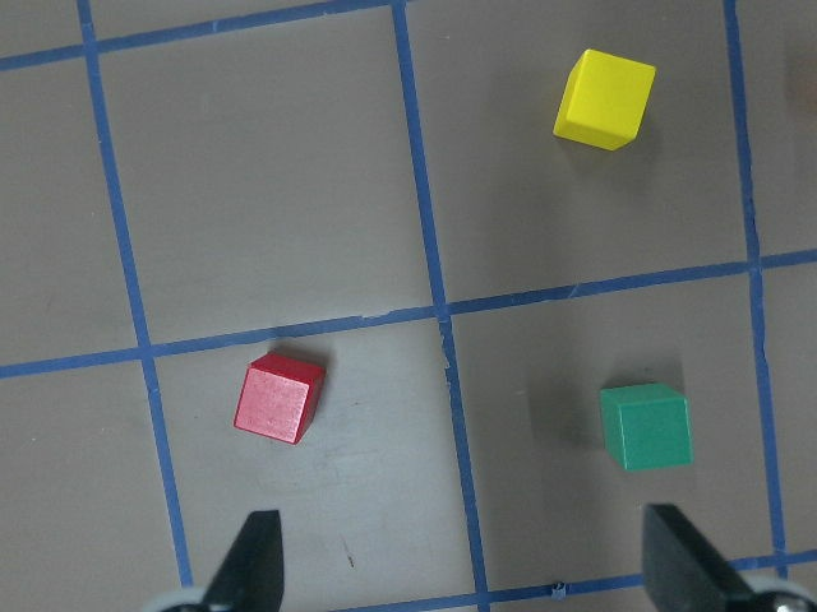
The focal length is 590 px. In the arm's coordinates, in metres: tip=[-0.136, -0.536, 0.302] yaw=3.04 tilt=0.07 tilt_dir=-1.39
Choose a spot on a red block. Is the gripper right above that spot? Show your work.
Red block: pixel (282, 385)
Going straight down, the gripper lands at: (439, 365)
Gap right in the image ≈ -0.112 m
Gap up in the image ≈ -0.005 m
Image right, in the arm's axes = (cos(yaw), sin(yaw)) = (cos(3.04), sin(3.04)) = (-0.995, 0.101)
Image up, in the arm's axes = (-sin(yaw), cos(yaw)) = (-0.101, -0.995)
Move = gap right × image right + gap up × image up = -0.112 × (-0.995, 0.101) + (-0.005) × (-0.101, -0.995) = (0.112, -0.006) m
Goal = tip + move = (-0.136, -0.536) + (0.112, -0.006) = (-0.024, -0.542) m
Length of the move = √(0.112² + (-0.006)²) = 0.112 m
Lined up (within 0.02 m)? 0.112 ≥ 0.02, so no
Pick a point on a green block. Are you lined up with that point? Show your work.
Green block: pixel (645, 417)
Going straight down, the gripper lands at: (439, 365)
Gap right in the image ≈ 0.140 m
Gap up in the image ≈ -0.032 m
Image right, in the arm's axes = (cos(yaw), sin(yaw)) = (cos(3.04), sin(3.04)) = (-0.995, 0.101)
Image up, in the arm's axes = (-sin(yaw), cos(yaw)) = (-0.101, -0.995)
Move = gap right × image right + gap up × image up = 0.140 × (-0.995, 0.101) + (-0.032) × (-0.101, -0.995) = (-0.136, 0.046) m
Goal = tip + move = (-0.136, -0.536) + (-0.136, 0.046) = (-0.272, -0.490) m
Length of the move = √((-0.136)² + 0.046²) = 0.144 m
Lined up (within 0.02 m)? 0.144 ≥ 0.02, so no
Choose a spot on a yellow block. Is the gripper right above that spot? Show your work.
Yellow block: pixel (603, 107)
Going straight down, the gripper lands at: (439, 365)
Gap right in the image ≈ 0.111 m
Gap up in the image ≈ 0.178 m
Image right, in the arm's axes = (cos(yaw), sin(yaw)) = (cos(3.04), sin(3.04)) = (-0.995, 0.101)
Image up, in the arm's axes = (-sin(yaw), cos(yaw)) = (-0.101, -0.995)
Move = gap right × image right + gap up × image up = 0.111 × (-0.995, 0.101) + 0.178 × (-0.101, -0.995) = (-0.128, -0.166) m
Goal = tip + move = (-0.136, -0.536) + (-0.128, -0.166) = (-0.264, -0.702) m
Length of the move = √((-0.128)² + (-0.166)²) = 0.210 m
Lined up (within 0.02 m)? 0.210 ≥ 0.02, so no
